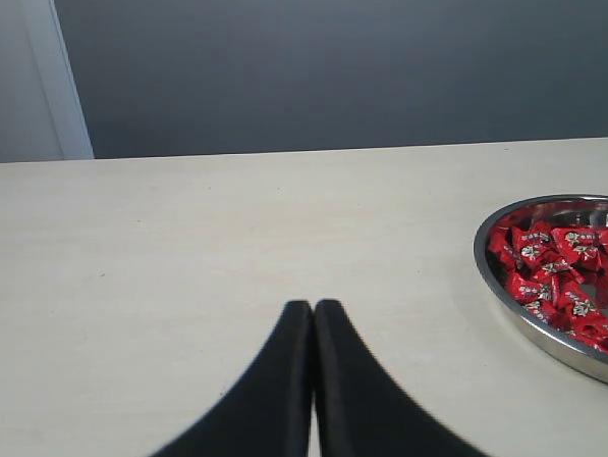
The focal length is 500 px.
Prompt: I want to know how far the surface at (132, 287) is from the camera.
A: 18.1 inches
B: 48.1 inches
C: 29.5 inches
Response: A

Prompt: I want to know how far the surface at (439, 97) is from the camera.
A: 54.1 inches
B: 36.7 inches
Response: B

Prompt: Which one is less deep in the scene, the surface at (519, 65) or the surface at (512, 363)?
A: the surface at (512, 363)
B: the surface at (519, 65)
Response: A

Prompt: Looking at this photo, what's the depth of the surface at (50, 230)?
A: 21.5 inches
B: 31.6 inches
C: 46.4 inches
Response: A

